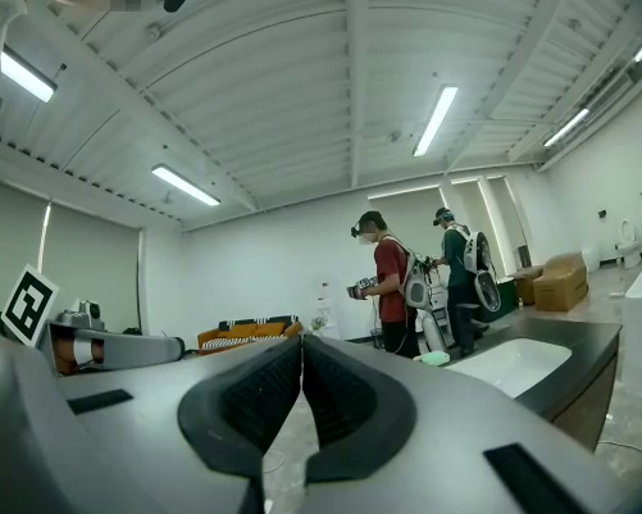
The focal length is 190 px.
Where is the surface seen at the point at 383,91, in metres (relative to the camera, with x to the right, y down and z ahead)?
(0.738, -1.797, 1.667)

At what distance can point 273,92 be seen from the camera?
4.853ft

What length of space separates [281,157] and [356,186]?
5.169 feet

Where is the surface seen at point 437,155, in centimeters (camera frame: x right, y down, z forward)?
(226.1, -187.0, 313.2)

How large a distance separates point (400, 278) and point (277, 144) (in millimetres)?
2211

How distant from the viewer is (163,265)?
10.819 ft

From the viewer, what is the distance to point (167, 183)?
2418 millimetres

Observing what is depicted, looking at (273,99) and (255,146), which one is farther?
(255,146)

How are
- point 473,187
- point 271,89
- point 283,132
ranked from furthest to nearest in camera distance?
point 473,187 > point 283,132 > point 271,89

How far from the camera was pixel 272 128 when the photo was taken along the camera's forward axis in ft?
6.473

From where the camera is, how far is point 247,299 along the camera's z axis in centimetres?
366.1

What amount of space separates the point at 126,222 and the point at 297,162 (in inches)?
131.86

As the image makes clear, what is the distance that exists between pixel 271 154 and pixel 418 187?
299.9 centimetres

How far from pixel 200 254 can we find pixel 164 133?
2998 millimetres

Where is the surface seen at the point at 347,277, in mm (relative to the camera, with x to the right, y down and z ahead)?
(490, 374, 3517)

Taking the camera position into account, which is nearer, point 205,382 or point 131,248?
point 205,382

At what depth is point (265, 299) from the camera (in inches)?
142.80

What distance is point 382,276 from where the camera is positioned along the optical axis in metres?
1.319

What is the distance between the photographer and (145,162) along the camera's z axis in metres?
1.807

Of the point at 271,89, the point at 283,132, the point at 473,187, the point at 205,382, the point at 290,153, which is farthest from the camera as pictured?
the point at 473,187

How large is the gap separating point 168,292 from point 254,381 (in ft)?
14.967

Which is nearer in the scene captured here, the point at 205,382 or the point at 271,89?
the point at 205,382

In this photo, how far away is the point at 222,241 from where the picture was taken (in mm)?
3877
